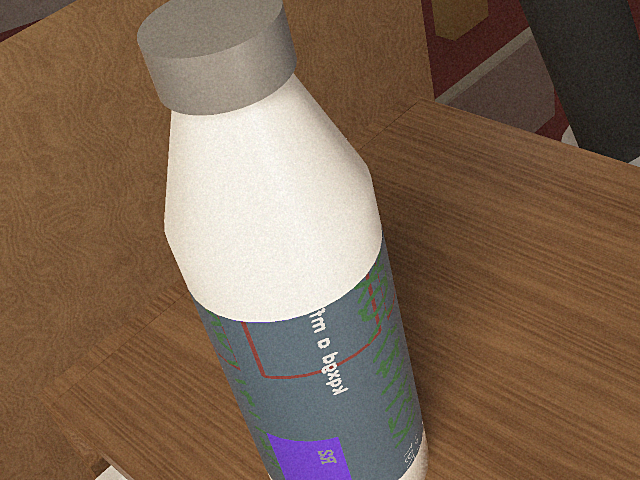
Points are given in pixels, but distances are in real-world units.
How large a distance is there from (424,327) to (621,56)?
319 mm

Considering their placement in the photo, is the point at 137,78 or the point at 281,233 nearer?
the point at 281,233

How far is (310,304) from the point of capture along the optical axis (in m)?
0.195

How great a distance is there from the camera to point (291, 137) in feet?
0.592

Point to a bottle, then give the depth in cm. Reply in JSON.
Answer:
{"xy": [282, 247], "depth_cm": 18.5}

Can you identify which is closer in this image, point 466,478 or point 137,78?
point 466,478

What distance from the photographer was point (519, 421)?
0.274 m

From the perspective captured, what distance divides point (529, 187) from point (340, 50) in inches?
21.54

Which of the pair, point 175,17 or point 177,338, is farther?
point 177,338

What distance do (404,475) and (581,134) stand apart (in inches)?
16.21

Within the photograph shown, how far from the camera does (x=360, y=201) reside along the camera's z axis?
0.194 meters

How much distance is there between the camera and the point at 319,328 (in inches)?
7.90

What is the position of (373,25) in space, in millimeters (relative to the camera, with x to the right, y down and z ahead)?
(54, -218, 890)

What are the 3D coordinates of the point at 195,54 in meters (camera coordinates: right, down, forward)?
(-0.023, -0.035, 0.164)

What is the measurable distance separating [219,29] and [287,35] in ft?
0.045

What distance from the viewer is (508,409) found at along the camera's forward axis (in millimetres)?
278

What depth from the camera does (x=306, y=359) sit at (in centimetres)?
20.6

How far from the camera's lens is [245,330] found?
0.201 metres
